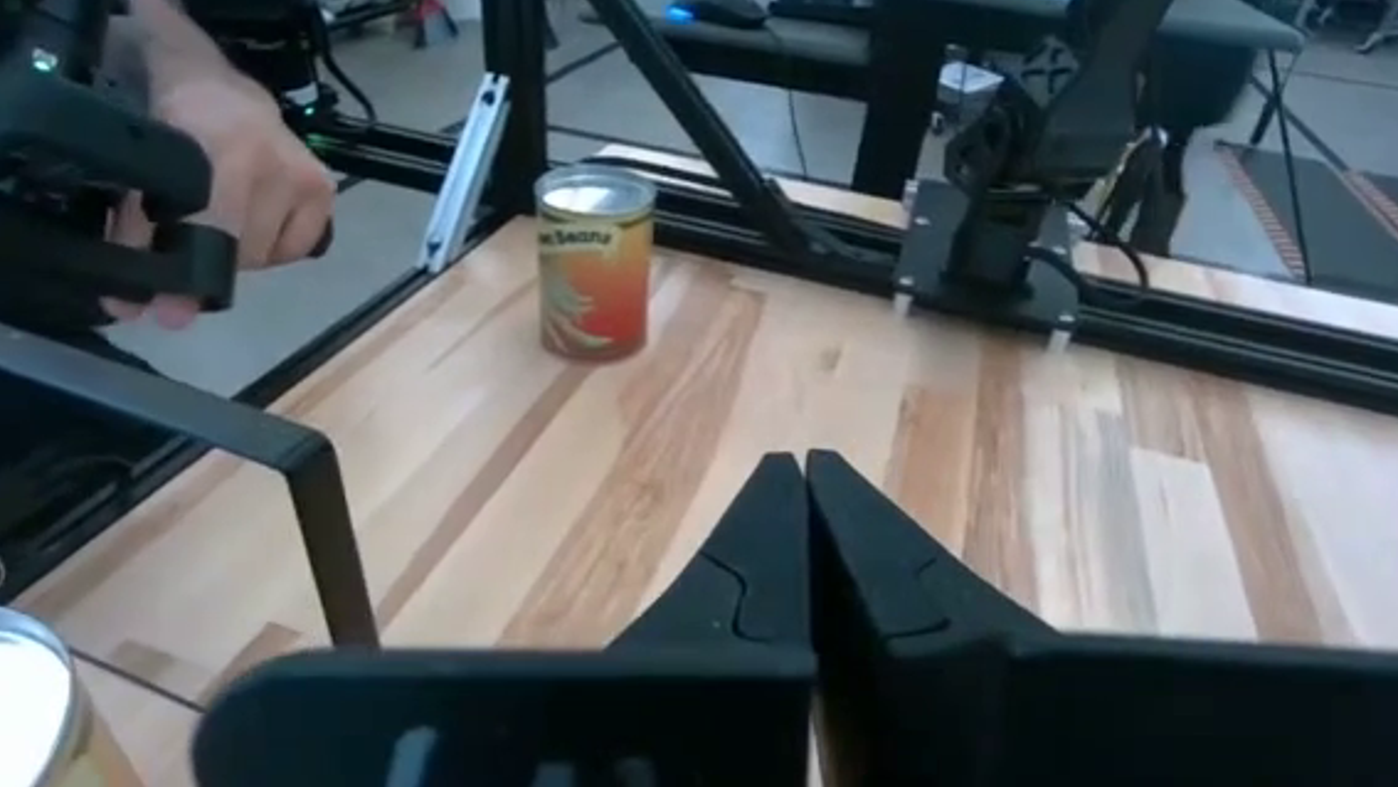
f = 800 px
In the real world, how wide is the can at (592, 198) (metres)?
0.061
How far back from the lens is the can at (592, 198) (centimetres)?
44.4
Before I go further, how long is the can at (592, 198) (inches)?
4.4
